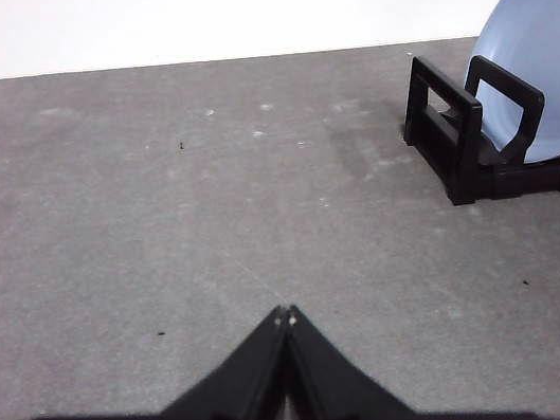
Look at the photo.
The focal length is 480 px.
<question>What depth would a depth sensor at the camera report for the blue plate at 558,59?</question>
<answer>38.4 cm.</answer>
<question>Estimate the distance between the camera and the spot at 217,235.</question>
<answer>34.5 cm.</answer>
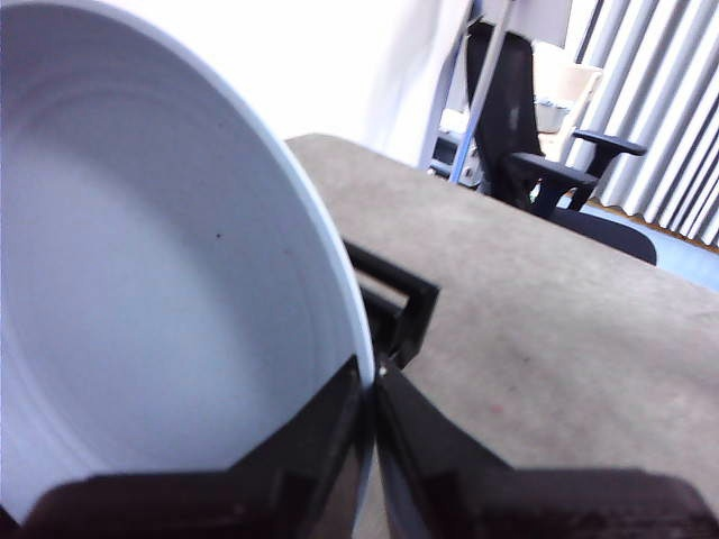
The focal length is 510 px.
<question>What depth would a depth sensor at the camera report for the blue plate at 147,282?</question>
<answer>16.2 cm.</answer>
<question>Estimate the distance between the camera and the spot at 17,113.</question>
<answer>14.9 cm.</answer>
